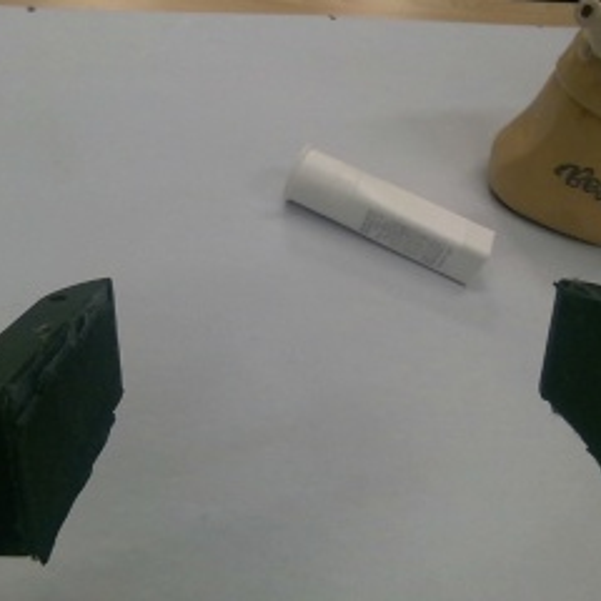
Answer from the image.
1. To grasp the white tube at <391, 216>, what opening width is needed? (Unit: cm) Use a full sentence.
The white tube at <391, 216> has a width of 2.6 centimetres.
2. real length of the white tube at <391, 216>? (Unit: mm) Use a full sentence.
The maximum extent of the white tube at <391, 216> is roughly 88 millimetres.
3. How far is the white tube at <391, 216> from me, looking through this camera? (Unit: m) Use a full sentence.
The distance between the lens and the white tube at <391, 216> is 0.226 metres.
